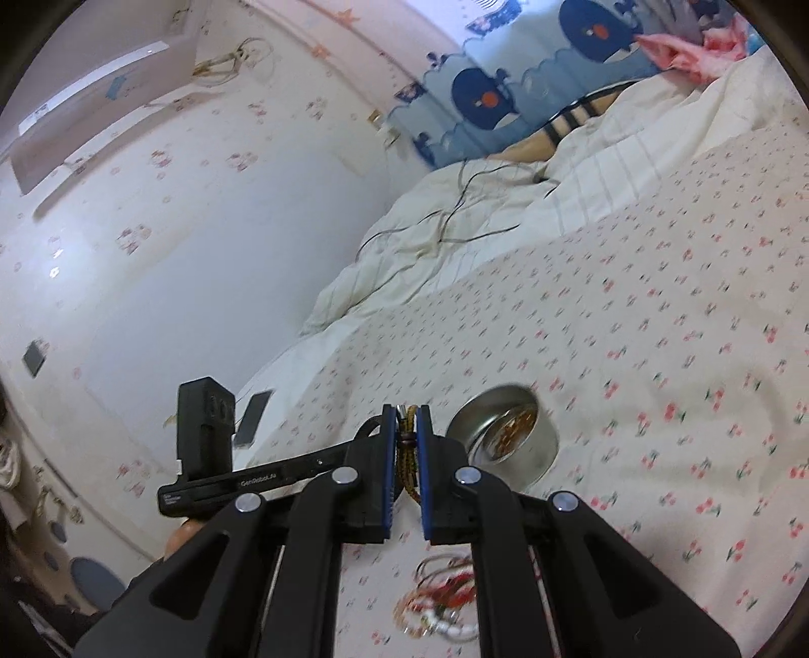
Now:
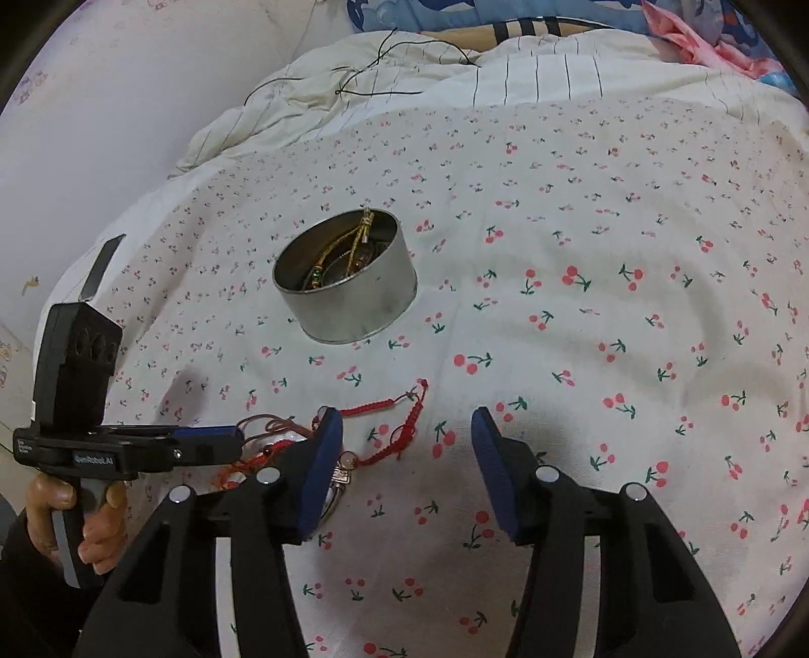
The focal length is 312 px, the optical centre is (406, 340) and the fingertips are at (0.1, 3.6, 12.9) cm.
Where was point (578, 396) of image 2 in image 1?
[678, 510]
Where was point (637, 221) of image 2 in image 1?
[716, 335]
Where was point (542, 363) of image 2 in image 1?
[652, 492]
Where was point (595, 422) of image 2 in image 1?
[690, 526]
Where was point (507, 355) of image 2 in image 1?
[628, 491]
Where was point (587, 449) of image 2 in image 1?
[682, 547]
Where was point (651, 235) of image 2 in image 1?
[727, 349]
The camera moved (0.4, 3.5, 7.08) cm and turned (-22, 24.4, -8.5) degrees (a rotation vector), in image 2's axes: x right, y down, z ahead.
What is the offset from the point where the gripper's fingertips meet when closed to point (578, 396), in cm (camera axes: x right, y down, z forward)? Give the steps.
Match in image 1: (678, 510)
Lens distortion: too large to triangulate
Depth ≈ 12.7 cm
Right of the camera ≈ 8.0 cm
Down from the camera ≈ 2.6 cm
Offset = (right, down, depth) − fingertips = (8.0, 2.6, 12.7) − (0.1, 3.6, 12.9) = (7.9, -1.0, -0.2) cm
Would the fingertips close on that exact spot? no
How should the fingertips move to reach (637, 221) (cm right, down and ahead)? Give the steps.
Match in image 1: (716, 335)
Lens distortion: too large to triangulate
Depth ≈ 16.1 cm
Right of the camera ≈ 16.1 cm
Down from the camera ≈ -8.2 cm
Offset = (right, down, depth) − fingertips = (16.1, -8.2, 16.1) − (0.1, 3.6, 12.9) = (16.0, -11.8, 3.2) cm
Would the fingertips close on that exact spot? no
